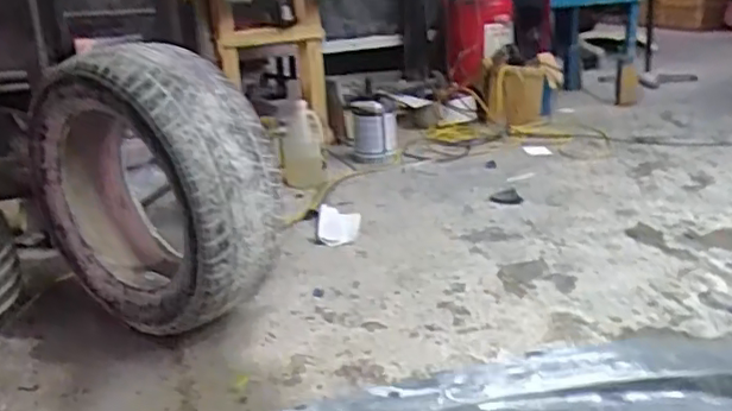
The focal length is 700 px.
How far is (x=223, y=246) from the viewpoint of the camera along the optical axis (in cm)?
132.9

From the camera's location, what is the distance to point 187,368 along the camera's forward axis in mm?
1409

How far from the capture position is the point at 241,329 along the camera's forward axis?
156.0 cm

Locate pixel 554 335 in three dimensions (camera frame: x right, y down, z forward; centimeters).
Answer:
(39.4, 27.2, 146.9)

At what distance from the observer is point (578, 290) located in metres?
1.618

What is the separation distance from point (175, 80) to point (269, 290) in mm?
628

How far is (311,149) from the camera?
2499 mm

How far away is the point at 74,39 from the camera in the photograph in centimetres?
254.1

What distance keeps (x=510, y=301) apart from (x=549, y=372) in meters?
0.804

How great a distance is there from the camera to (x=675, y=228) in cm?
202.2

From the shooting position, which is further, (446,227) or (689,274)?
(446,227)

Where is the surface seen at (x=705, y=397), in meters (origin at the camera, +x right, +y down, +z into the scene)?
(0.365, 0.206, 0.756)

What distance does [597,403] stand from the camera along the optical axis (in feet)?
2.466

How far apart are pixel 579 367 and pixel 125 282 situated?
1066 millimetres

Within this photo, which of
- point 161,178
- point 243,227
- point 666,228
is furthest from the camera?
point 161,178

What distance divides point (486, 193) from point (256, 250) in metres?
1.088

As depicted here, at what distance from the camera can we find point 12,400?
4.424ft

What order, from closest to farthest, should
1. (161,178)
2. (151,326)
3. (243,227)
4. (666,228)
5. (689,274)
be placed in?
(243,227)
(151,326)
(689,274)
(666,228)
(161,178)

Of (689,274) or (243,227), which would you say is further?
(689,274)

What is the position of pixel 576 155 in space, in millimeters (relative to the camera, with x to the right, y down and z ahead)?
(821, -196, 2734)

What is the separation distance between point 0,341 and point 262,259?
0.641m

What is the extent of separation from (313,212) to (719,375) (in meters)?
1.589

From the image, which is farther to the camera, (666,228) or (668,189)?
(668,189)
